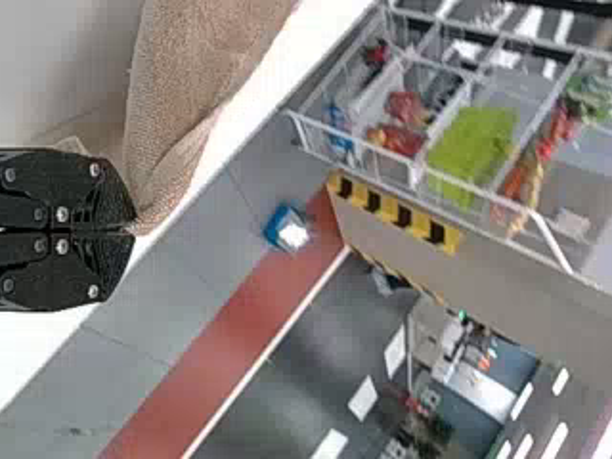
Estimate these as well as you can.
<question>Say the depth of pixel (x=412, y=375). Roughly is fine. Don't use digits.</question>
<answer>thirty-five feet</answer>
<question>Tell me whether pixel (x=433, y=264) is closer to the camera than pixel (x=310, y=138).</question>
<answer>no</answer>
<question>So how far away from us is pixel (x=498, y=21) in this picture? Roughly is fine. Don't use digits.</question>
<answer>twelve feet</answer>
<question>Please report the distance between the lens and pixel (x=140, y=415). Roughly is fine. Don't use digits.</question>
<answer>seven feet</answer>
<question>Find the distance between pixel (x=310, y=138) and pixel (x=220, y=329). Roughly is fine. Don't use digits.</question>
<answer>four feet</answer>
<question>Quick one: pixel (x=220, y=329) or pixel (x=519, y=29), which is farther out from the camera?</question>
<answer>pixel (x=519, y=29)</answer>
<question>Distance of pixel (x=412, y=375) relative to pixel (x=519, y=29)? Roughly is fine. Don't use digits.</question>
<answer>twenty-eight feet</answer>
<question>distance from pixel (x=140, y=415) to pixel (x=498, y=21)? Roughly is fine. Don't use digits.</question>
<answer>thirteen feet</answer>
